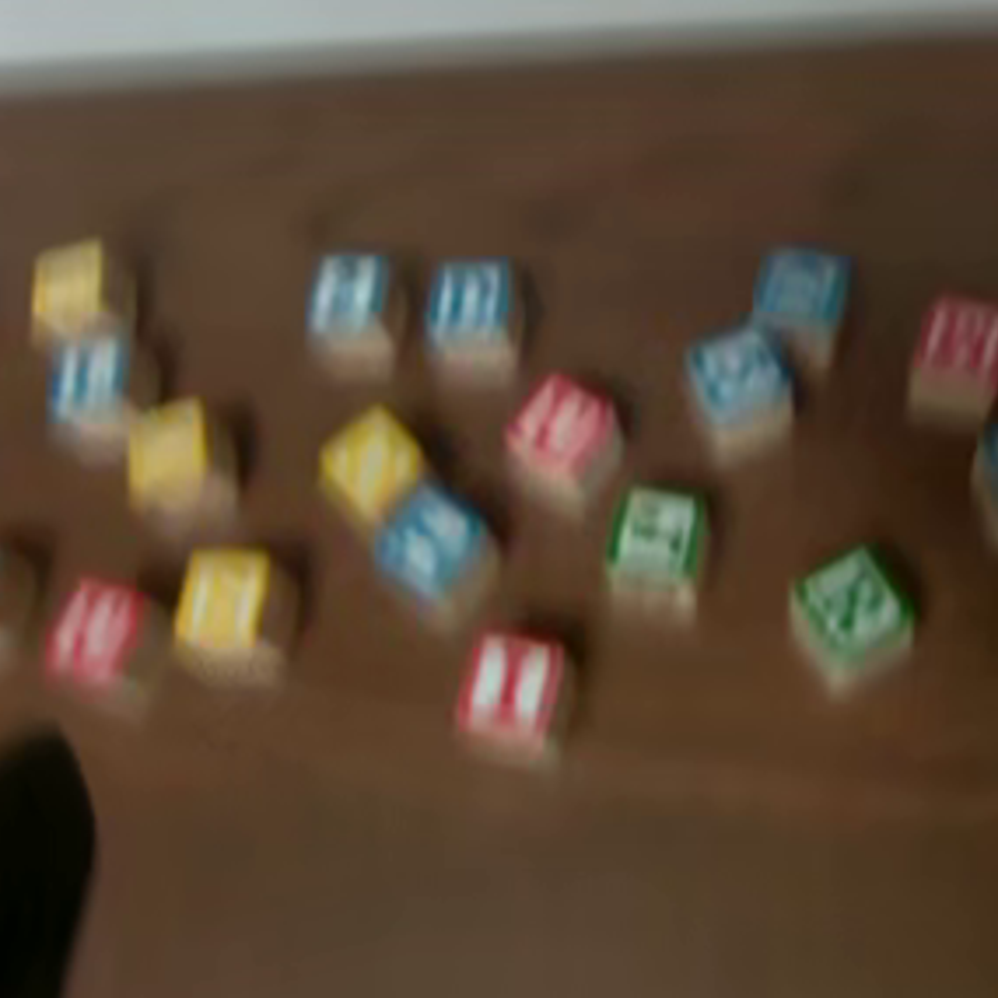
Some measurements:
Operator: For the yellow-topped cube at pixel (372, 456), is its width over 6 cm? Reply YES or NO.
Robot: NO
